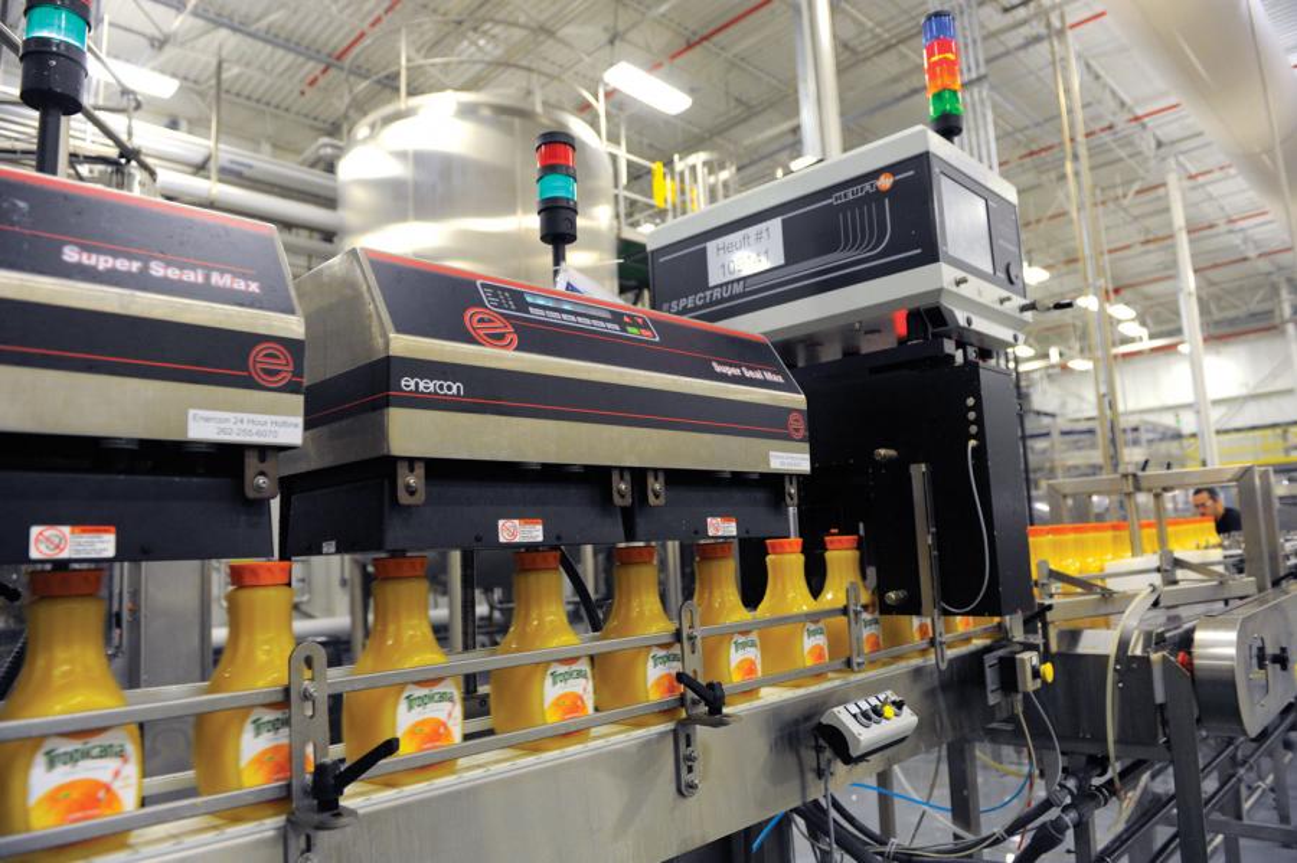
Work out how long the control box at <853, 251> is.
0.66 meters.
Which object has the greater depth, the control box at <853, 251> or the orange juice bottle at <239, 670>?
The control box.
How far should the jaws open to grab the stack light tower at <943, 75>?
0.06 meters.
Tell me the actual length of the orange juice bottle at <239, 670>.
0.29 meters.
